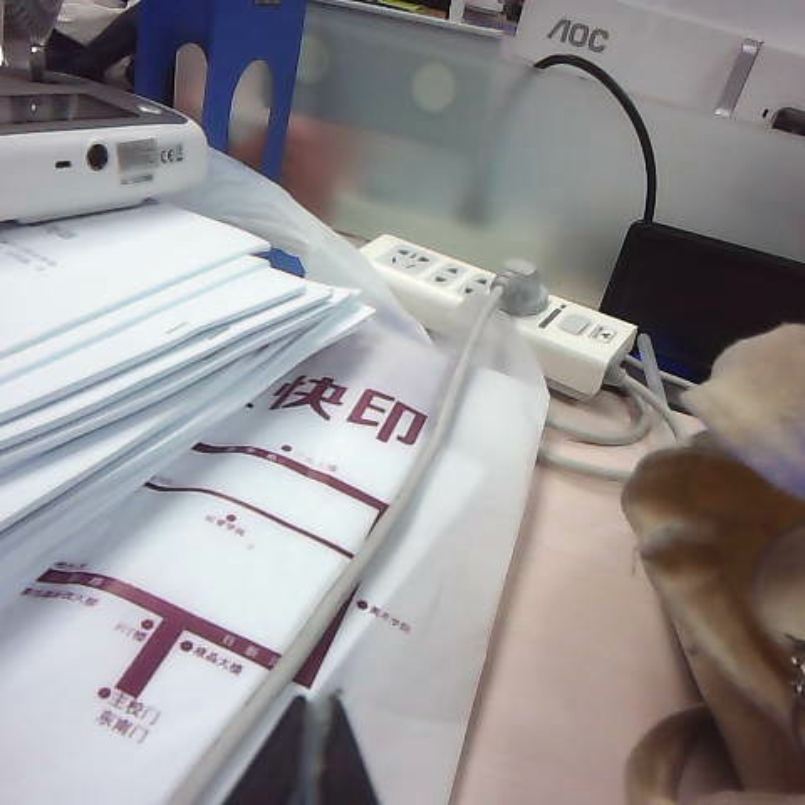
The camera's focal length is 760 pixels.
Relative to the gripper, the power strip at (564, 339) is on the right.
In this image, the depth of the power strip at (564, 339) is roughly 0.470 meters.
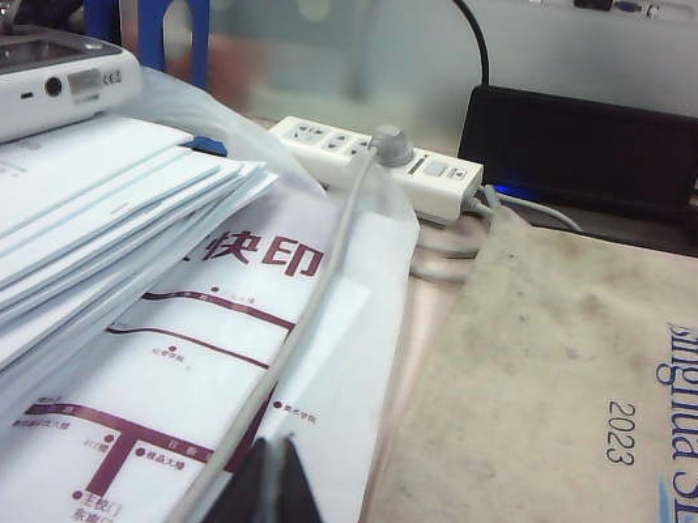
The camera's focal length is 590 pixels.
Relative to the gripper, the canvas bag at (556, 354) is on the right.
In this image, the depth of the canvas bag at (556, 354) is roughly 0.342 meters.
